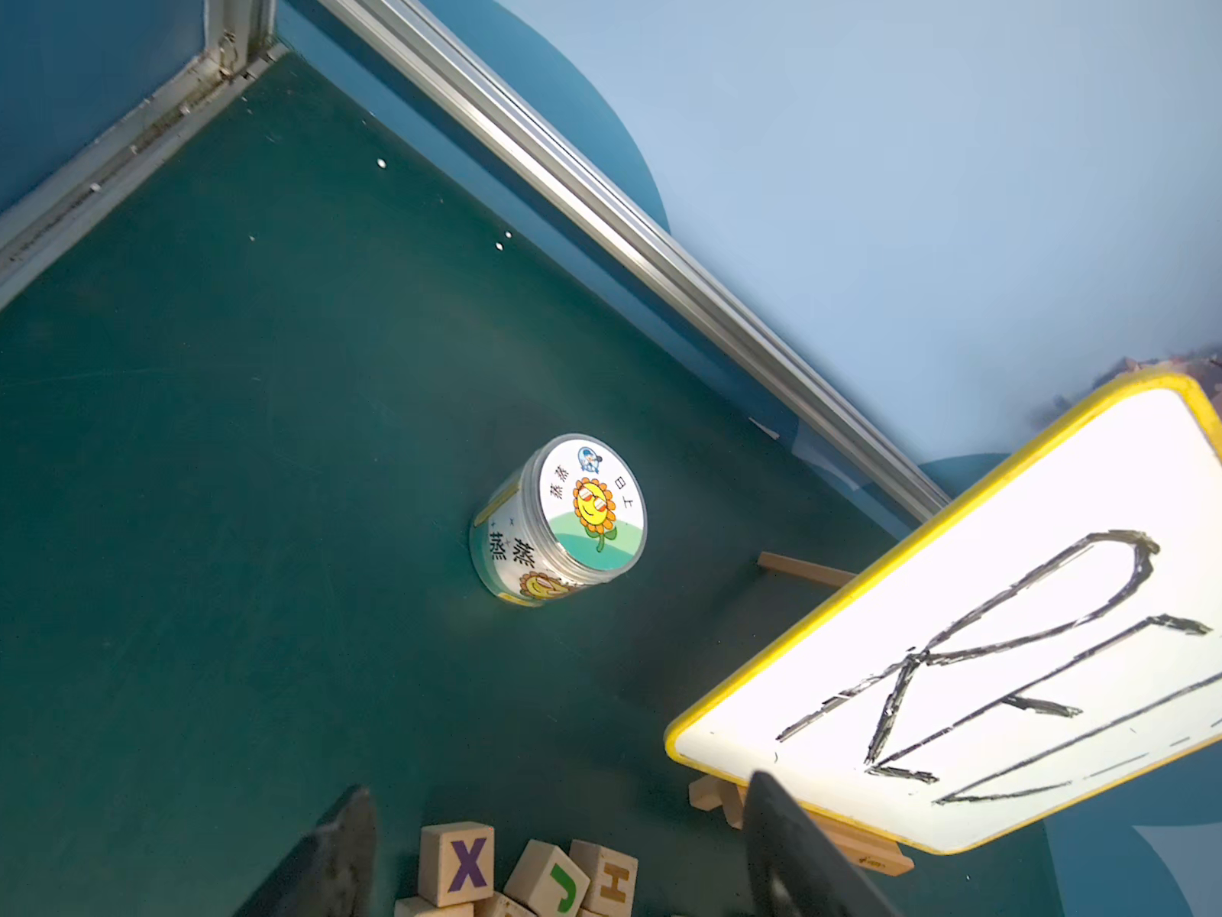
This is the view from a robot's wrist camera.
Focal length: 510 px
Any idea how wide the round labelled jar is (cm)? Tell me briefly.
The real width of the round labelled jar is roughly 7.3 centimetres.
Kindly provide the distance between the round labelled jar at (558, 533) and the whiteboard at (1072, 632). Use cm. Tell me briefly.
Going straight from the round labelled jar at (558, 533) to the whiteboard at (1072, 632) covers 27.3 centimetres.
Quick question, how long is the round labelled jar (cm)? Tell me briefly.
The real-world length of the round labelled jar comes to approximately 11.2 centimetres.
